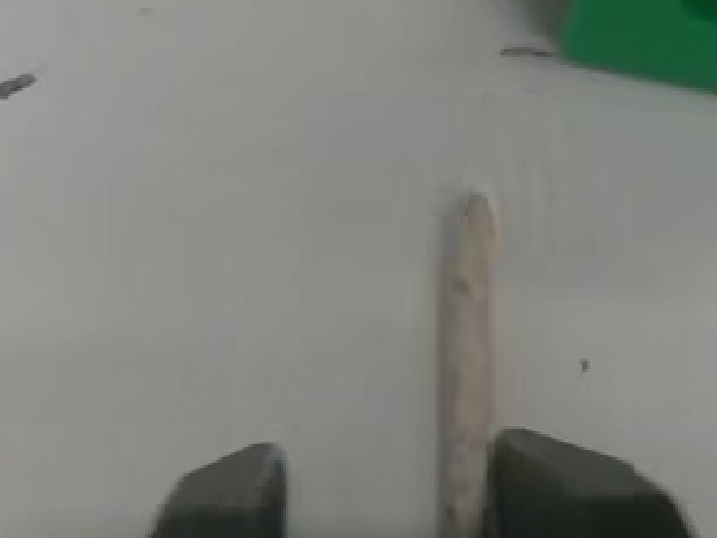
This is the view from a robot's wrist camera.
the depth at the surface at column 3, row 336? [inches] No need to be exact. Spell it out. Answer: Four inches
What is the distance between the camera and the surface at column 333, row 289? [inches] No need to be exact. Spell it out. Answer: Four inches
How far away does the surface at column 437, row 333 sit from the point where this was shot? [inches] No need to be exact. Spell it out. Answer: Four inches
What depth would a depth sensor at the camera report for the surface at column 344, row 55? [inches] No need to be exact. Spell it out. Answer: Five inches
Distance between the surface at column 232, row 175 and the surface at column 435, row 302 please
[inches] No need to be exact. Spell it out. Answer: One inch
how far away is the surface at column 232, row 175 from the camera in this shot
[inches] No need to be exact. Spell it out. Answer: Four inches
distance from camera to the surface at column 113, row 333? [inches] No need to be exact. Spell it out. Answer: Four inches
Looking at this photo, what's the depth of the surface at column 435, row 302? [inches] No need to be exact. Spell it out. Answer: Four inches
